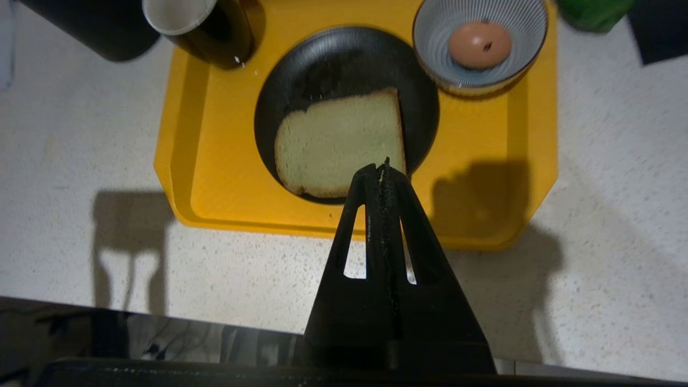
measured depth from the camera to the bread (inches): 14
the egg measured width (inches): 2
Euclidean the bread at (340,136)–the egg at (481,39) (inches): 6
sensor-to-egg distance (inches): 13
